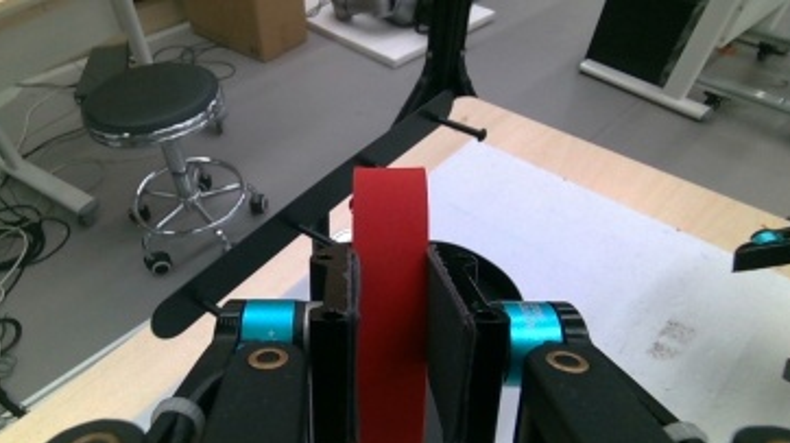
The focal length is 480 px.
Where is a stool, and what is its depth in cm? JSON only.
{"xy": [158, 103], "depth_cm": 103.0}
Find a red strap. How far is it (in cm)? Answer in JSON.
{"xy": [398, 334], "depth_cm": 10.0}
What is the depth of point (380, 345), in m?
0.100
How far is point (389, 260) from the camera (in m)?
0.099
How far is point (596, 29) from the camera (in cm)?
187.4
